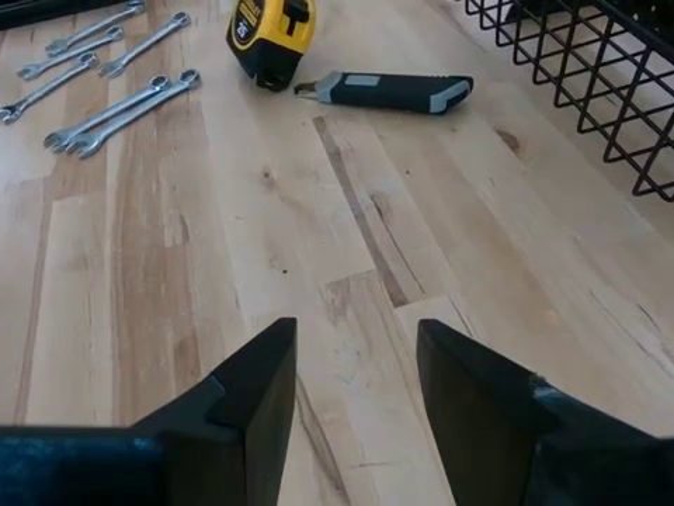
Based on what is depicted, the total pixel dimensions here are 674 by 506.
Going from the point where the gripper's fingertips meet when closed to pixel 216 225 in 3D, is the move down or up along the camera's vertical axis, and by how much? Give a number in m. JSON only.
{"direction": "up", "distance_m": 0.039}

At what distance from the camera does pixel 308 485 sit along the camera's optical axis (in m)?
0.220

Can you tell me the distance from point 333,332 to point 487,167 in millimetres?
173

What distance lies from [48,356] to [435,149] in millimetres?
304

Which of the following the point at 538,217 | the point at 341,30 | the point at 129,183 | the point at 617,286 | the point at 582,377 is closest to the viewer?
the point at 582,377

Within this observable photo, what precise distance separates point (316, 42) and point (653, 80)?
11.75 inches

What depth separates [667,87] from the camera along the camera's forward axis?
361 mm

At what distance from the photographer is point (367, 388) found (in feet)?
0.809

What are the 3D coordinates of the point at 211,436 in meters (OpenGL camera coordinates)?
(-0.015, -0.022, -0.054)

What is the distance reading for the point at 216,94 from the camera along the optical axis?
1.385 feet

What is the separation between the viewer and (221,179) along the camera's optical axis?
0.354m

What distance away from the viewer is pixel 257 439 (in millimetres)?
63

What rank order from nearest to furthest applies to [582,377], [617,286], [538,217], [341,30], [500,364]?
1. [500,364]
2. [582,377]
3. [617,286]
4. [538,217]
5. [341,30]

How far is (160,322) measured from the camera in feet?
0.918

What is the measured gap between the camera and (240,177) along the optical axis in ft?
1.159

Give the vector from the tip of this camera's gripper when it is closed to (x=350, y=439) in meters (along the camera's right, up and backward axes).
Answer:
(0.001, -0.076, -0.122)

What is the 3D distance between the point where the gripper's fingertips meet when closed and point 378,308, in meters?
0.168

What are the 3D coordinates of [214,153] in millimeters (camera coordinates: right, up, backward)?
(-102, 82, -372)

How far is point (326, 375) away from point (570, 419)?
19.9 centimetres

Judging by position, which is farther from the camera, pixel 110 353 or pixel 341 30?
pixel 341 30

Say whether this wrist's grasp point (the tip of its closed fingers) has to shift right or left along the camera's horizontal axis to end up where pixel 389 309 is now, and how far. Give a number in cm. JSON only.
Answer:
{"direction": "right", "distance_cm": 2.6}

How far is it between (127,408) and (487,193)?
0.884ft

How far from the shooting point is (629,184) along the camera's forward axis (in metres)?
0.321

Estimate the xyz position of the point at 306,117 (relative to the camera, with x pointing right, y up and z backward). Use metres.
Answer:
(-0.027, 0.117, -0.391)

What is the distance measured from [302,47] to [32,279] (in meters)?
0.282

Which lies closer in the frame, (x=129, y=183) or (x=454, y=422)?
(x=454, y=422)
